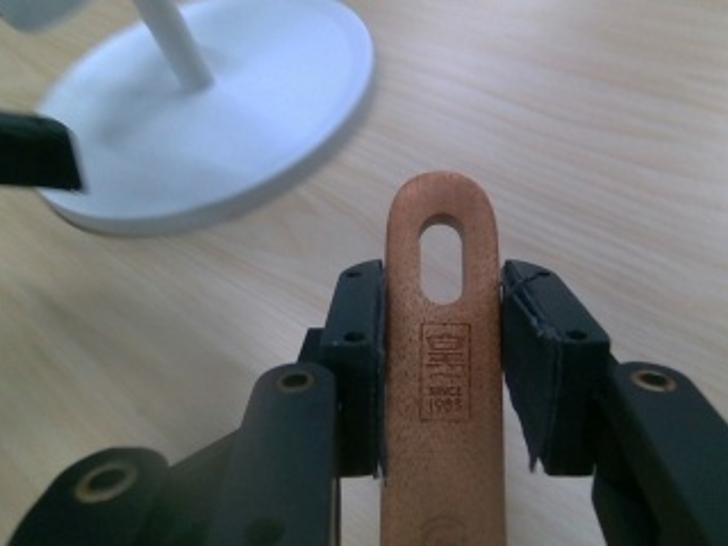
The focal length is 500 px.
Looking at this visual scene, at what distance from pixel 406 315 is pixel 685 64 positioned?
0.782ft

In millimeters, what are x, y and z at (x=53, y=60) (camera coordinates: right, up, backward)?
(-228, 157, -378)

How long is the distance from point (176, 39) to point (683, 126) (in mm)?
259

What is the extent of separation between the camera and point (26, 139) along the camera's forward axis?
15.2 cm

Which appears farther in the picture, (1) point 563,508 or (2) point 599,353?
(1) point 563,508

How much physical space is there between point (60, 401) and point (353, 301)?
170mm

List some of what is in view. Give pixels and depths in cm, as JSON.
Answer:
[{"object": "wooden handle", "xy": [442, 342], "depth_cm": 8.8}]

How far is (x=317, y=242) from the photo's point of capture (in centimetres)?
22.0

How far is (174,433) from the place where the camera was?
183 millimetres

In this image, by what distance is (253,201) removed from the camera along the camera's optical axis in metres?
0.239

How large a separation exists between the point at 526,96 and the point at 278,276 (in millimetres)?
153

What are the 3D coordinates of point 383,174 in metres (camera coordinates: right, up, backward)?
(0.010, 0.047, -0.235)

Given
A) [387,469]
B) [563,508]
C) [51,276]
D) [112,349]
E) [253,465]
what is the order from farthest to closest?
[51,276], [112,349], [563,508], [387,469], [253,465]

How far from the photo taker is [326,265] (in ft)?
0.695

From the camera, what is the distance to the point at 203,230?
23.9 cm

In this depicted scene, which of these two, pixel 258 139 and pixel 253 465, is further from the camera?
pixel 258 139

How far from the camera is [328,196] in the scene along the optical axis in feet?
0.769

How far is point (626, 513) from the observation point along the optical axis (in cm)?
6.2
